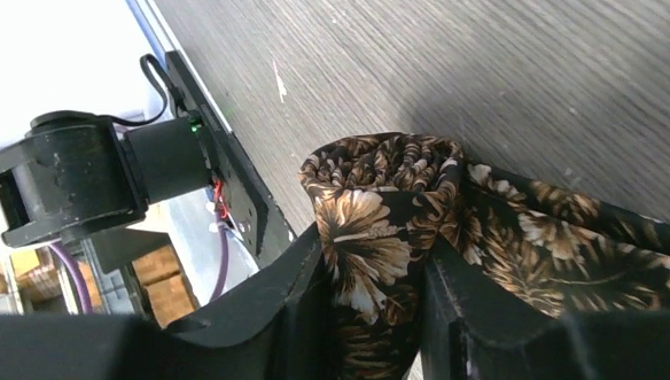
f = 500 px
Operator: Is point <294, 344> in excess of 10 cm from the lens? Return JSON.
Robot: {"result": false}
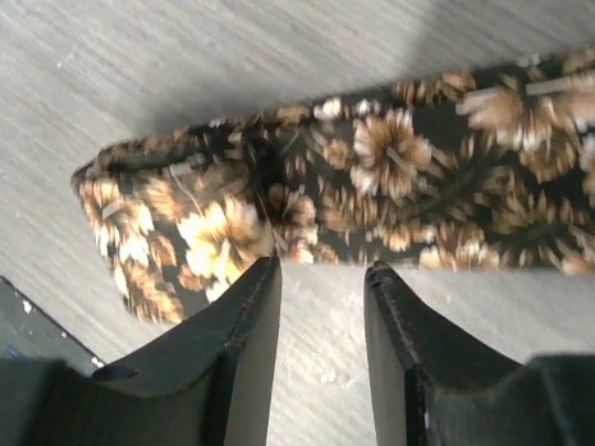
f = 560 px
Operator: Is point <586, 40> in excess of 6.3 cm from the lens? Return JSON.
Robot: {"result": true}
